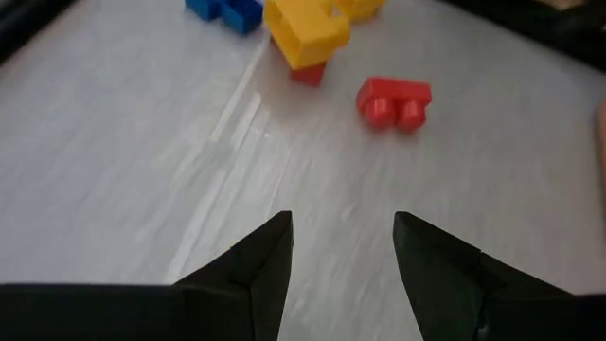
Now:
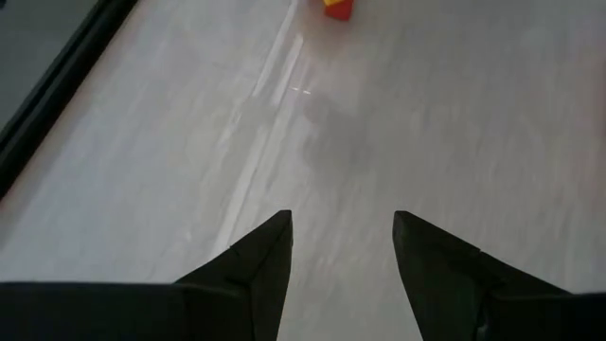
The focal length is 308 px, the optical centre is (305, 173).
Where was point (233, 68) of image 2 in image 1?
[164, 137]
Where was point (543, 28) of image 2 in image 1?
[526, 113]
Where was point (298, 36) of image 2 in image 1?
[256, 97]
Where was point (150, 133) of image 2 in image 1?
[16, 229]
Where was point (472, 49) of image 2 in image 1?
[458, 131]
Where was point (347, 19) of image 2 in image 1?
[316, 85]
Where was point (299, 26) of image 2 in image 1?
[258, 87]
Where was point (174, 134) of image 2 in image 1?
[58, 233]
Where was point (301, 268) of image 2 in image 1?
out of view
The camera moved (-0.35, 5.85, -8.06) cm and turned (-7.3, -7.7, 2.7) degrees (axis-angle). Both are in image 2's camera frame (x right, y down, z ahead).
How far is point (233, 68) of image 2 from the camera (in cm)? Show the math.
Same point in image 1: (164, 137)
Lens distortion: small
Corrected for the turn = (164, 137) rotated by (7.3, 7.7, -2.7) degrees = (207, 105)
Shift in y = 105 - 68 = 37 px
Pixels from centre = 105 - 173 = -68 px
Depth = (focal length * move down - pixels from centre * move ahead) / shift = (308 * 5.85 - (-68) * (-8.06)) / 37 = (1801.8 - 548.08) / 37 = 1253.72 / 37 = 33.9 cm
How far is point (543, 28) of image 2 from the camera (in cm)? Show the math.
Same point in image 1: (526, 113)
Lens distortion: small
Corrected for the turn = (526, 113) rotated by (7.3, 7.7, -2.7) degrees = (602, 48)
Shift in x = 602 - 543 = 59 px
Pixels from centre = 602 - 305 = 297 px
Depth = (focal length * move right - pixels from centre * move ahead) / shift = (308 * (-0.35) - 297 * (-8.06)) / 59 = (-107.8 - (-2393.82)) / 59 = 2286.02 / 59 = 38.7 cm
